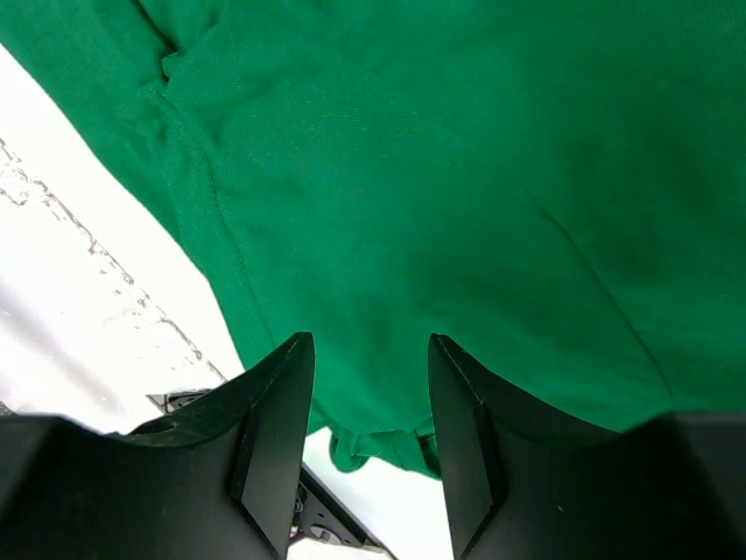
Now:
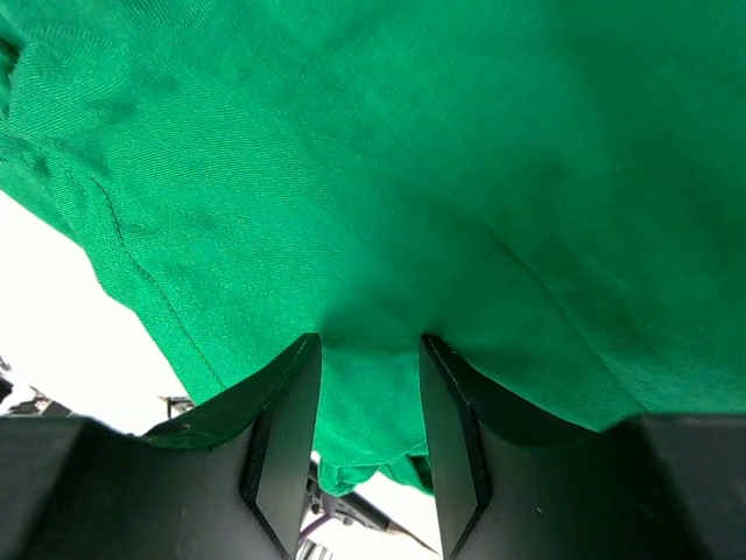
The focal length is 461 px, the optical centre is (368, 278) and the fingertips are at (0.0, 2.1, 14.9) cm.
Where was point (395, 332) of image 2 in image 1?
[435, 294]
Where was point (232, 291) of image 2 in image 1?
[299, 253]
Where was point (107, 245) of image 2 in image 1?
[201, 205]
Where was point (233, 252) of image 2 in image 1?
[309, 218]
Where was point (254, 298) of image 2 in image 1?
[317, 261]
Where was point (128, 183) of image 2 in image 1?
[235, 152]
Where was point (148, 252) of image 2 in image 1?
[237, 213]
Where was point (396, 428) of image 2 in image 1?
[418, 395]
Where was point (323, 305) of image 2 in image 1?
[376, 269]
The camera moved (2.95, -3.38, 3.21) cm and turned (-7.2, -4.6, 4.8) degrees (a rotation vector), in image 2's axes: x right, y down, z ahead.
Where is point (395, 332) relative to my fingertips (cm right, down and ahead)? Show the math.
In image 1: (435, 294)
Lens distortion: small
Corrected for the turn = (435, 294) rotated by (7.2, 4.6, -4.8) degrees = (472, 228)
Parallax in y = 228 - 332 = -104 px
Pixels from centre = 228 - 278 = -50 px
Depth = (focal length × move down - pixels from centre × move ahead) / parallax = (461 × (-3.38) - (-50) × 3.21) / (-104) = (-1558.18 - (-160.5)) / (-104) = -1397.68 / (-104) = 13.4 cm
Right of the camera = (x - centre x) × depth / focal length = (395 - 368) × 13.4 / 461 = 0.8 cm
Down from the camera = (y - centre y) × depth / focal length = (332 - 278) × 13.4 / 461 = 1.6 cm
Offset = (right, down, depth) - fingertips = (0.8, 1.6, 13.4) - (0.0, 2.1, 14.9) = (0.8, -0.5, -1.5) cm
Is that point where the fingertips would close? maybe
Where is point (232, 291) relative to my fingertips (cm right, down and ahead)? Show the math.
In image 1: (299, 253)
Lens distortion: small
Corrected for the turn = (299, 253) rotated by (7.2, 4.6, -4.8) degrees = (331, 199)
Parallax in x = 331 - 232 = 99 px
Pixels from centre = 331 - 368 = -37 px
Depth = (focal length × move right - pixels from centre × move ahead) / parallax = (461 × 2.95 - (-37) × 3.21) / 99 = (1359.95 - (-118.77)) / 99 = 1478.72 / 99 = 14.9 cm
Right of the camera = (x - centre x) × depth / focal length = (232 - 368) × 14.9 / 461 = -4.4 cm
Down from the camera = (y - centre y) × depth / focal length = (291 - 278) × 14.9 / 461 = 0.4 cm
Offset = (right, down, depth) - fingertips = (-4.4, 0.4, 14.9) - (0.0, 2.1, 14.9) = (-4.4, -1.7, 0.0) cm
Is that point where the fingertips would close? maybe
